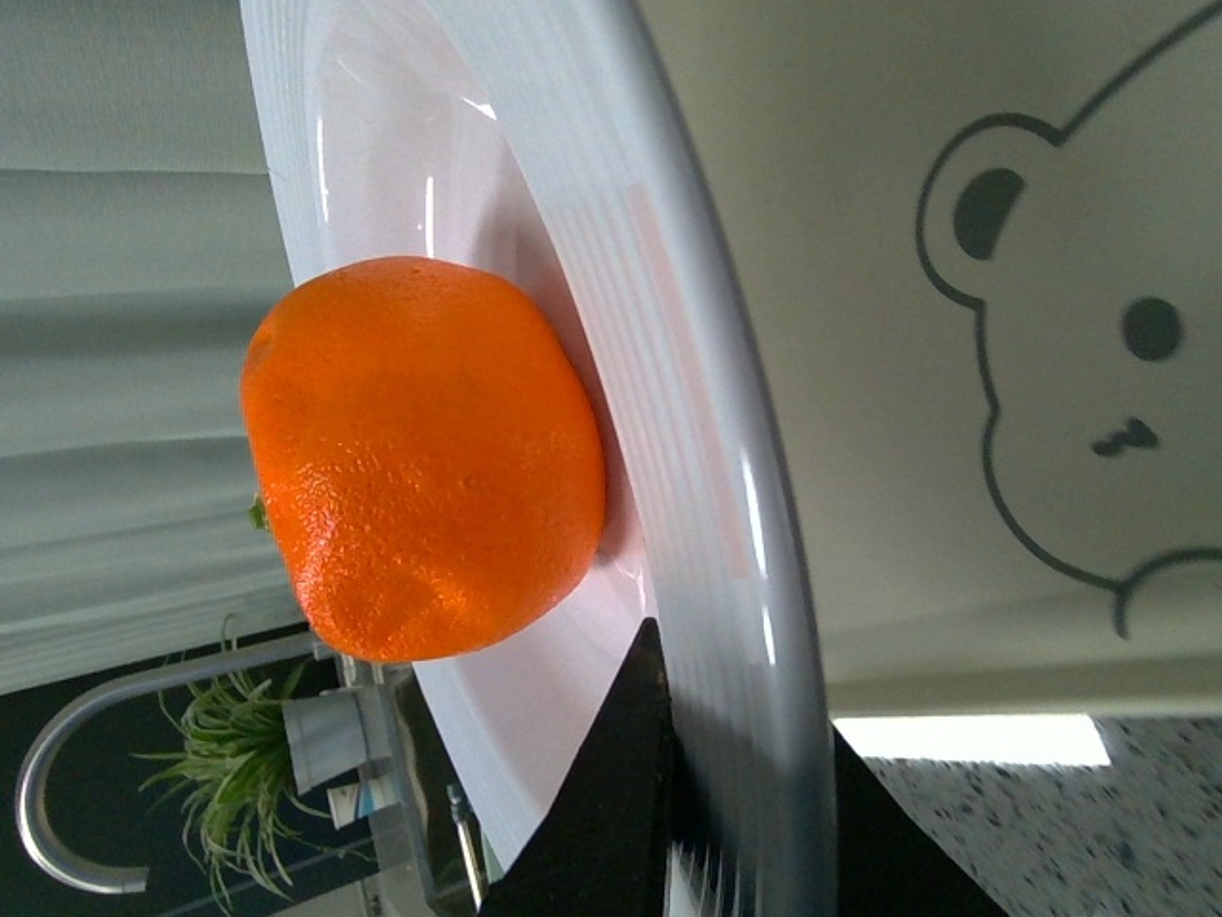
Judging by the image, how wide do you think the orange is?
about 5.5 cm
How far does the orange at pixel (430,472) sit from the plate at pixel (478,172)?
about 6.5 cm
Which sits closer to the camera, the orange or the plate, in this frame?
the orange
